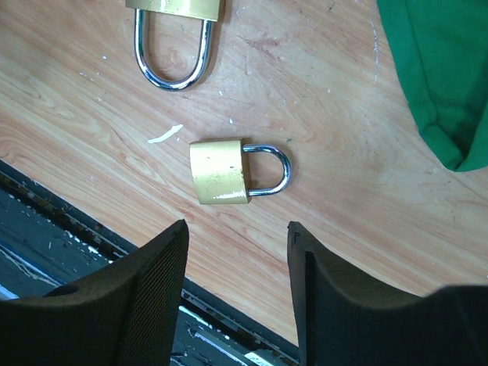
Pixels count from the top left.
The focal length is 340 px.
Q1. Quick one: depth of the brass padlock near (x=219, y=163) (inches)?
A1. approx. 9.3 in

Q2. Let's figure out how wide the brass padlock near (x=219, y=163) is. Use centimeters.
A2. approx. 4.6 cm

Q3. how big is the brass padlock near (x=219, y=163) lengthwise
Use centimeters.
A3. approx. 7.0 cm

